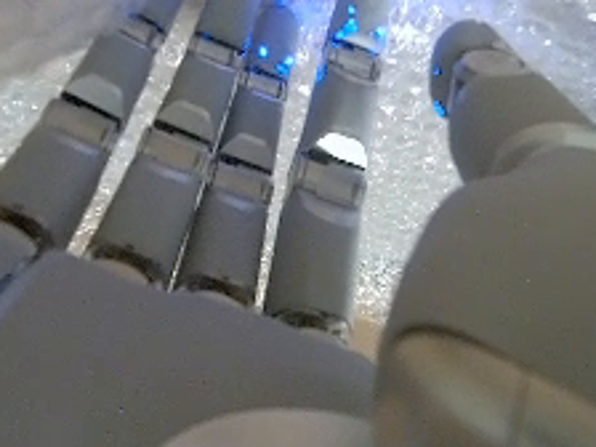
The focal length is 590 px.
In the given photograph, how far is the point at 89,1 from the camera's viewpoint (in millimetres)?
145

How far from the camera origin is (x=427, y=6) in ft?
0.50

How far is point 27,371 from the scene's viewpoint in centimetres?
5.9

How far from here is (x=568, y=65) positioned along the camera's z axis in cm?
17.0

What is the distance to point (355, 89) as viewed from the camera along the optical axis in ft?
0.42

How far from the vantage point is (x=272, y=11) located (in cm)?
14.2
